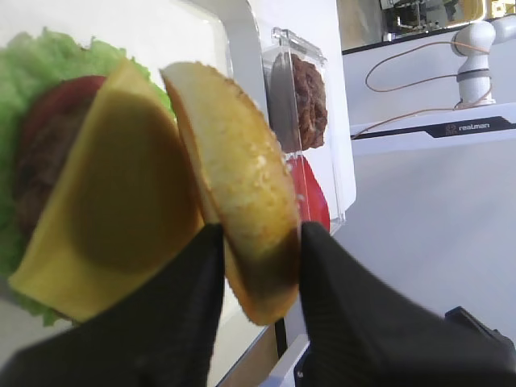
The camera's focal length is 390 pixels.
What vertical correction in the tool frame aligns the tool tip with the cheese at 114,185? No need to be exact. Use a full sentence.
Aligning the fingers with the cheese at 114,185, as seen in the wrist camera, takes a vertical move of 2 centimetres up.
Find the depth of the cheese at 114,185. No need to be exact. Use a full sentence.
From the viewpoint of this photo, the cheese at 114,185 is 13 centimetres away.
Tell me whether the cheese at 114,185 is left or right of the end effector. Use a full sentence.
With respect to the fingers, the cheese at 114,185 is located on the left.
